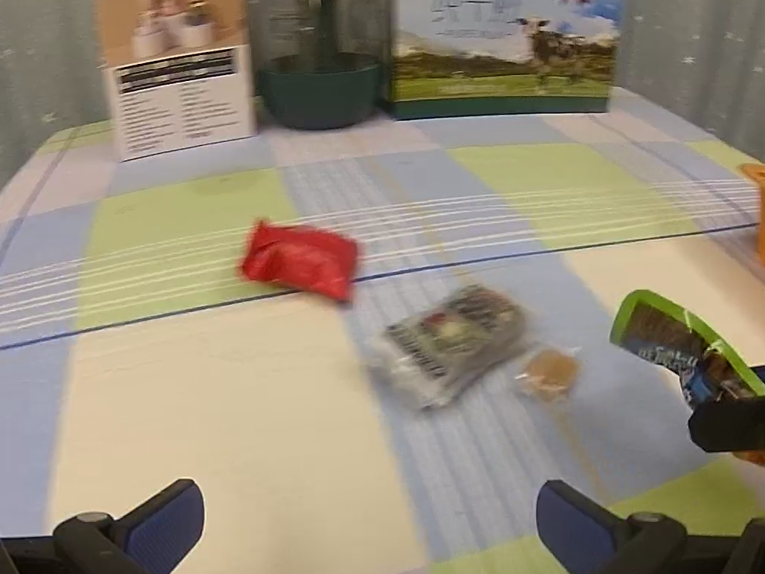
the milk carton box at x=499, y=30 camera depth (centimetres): 49.0
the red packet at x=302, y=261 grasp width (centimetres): 3.8
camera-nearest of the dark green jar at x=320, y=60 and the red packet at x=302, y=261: red packet
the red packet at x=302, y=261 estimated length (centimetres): 6.3
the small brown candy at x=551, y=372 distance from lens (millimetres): 248
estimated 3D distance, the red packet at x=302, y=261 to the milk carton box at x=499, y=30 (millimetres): 382
